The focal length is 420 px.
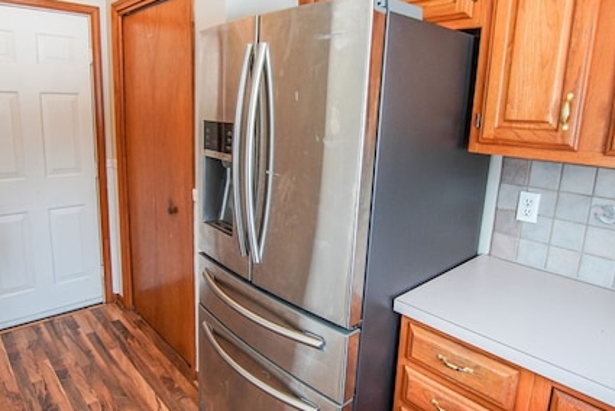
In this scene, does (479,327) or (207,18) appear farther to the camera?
(207,18)

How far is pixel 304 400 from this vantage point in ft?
4.58

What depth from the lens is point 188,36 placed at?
76.2 inches

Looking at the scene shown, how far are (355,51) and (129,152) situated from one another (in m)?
2.02

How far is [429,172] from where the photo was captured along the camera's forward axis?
1.40 m

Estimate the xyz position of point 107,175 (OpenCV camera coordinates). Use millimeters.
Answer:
(-1392, -208, 2795)

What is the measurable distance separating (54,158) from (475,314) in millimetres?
2522

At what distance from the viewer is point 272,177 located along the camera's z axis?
1.35m

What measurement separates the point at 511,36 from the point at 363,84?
578 mm

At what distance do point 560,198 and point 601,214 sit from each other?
127 millimetres

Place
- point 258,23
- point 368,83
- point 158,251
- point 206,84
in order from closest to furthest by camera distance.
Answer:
point 368,83
point 258,23
point 206,84
point 158,251

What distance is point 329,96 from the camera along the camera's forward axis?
1172 mm

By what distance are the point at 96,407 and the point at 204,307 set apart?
32.6 inches

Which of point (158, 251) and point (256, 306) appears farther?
point (158, 251)

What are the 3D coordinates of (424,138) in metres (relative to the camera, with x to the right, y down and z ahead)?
(0.36, -0.21, 1.35)

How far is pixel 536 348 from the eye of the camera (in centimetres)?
117

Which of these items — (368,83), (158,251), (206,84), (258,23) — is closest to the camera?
(368,83)

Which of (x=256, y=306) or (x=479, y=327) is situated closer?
(x=479, y=327)

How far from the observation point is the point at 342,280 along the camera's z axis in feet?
4.07

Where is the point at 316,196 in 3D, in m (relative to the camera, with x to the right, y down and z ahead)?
(0.02, -0.03, 1.25)

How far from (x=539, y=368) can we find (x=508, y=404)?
0.52ft

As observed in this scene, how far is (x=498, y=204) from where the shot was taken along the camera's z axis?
5.77 ft

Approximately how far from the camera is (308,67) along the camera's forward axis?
3.95 ft
